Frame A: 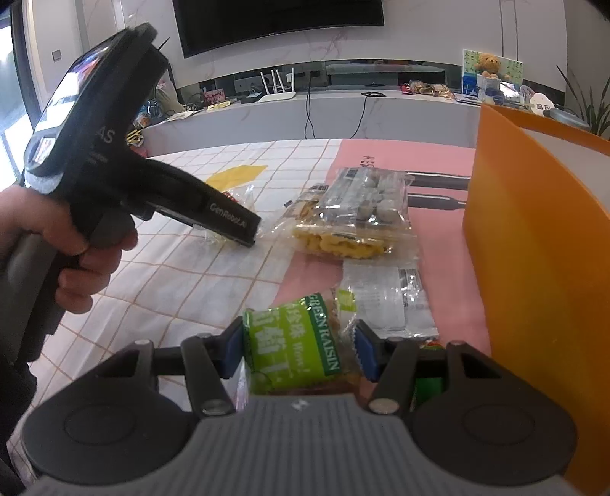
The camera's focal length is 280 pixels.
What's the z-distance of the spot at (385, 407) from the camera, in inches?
2.2 inches
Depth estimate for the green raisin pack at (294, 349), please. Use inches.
4.2 inches
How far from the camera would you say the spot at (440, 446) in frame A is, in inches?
1.7 inches
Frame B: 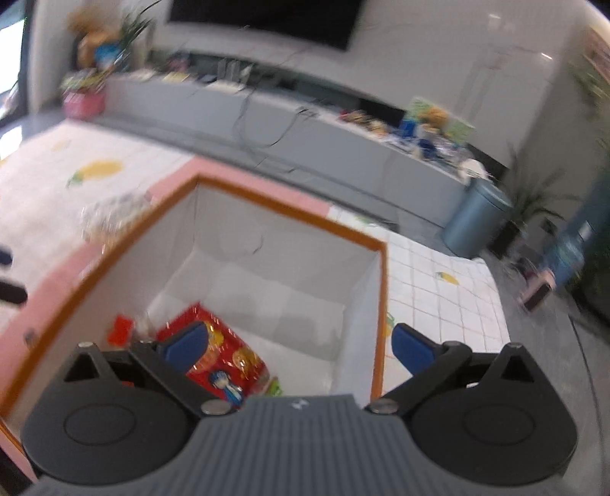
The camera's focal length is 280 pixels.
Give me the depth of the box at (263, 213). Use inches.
11.0 inches
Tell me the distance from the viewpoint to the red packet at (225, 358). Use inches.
9.0 inches
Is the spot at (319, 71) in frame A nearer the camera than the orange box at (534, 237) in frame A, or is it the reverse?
The orange box at (534, 237) in frame A
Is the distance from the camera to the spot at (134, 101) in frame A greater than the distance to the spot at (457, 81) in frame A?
No
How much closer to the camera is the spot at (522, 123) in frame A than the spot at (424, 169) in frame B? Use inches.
45.3 inches
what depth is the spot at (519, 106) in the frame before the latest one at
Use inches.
38.9 inches
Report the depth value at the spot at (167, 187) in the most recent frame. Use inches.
16.5 inches
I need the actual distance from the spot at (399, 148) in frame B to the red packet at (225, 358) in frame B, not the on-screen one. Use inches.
54.4 inches
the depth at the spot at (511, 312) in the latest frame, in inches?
43.5 inches
